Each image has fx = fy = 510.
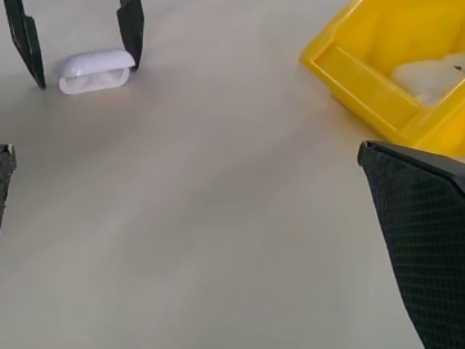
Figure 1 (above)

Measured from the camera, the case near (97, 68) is 374 mm away.
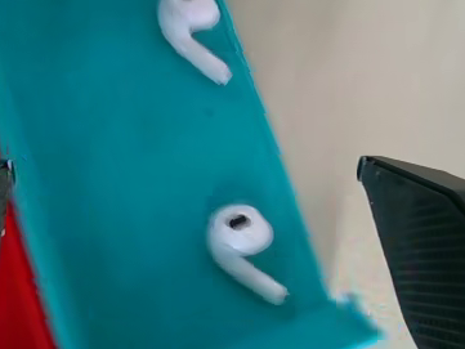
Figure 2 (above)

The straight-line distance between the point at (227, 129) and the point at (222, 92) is 15 mm.
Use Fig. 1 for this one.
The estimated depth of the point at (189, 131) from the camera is 351 mm.
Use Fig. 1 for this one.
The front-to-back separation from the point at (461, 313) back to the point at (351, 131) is 295 mm.
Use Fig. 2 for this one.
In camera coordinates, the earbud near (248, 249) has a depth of 185 mm.
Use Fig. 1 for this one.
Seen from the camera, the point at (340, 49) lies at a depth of 360 mm.
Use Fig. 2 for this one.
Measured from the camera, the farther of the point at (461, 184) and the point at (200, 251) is the point at (200, 251).
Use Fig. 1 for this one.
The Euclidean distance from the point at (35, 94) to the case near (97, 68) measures 51 mm.
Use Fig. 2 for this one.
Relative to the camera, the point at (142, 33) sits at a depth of 193 mm.
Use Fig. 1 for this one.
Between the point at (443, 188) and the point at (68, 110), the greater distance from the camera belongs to the point at (68, 110).
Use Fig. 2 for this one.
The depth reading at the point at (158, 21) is 190 mm.
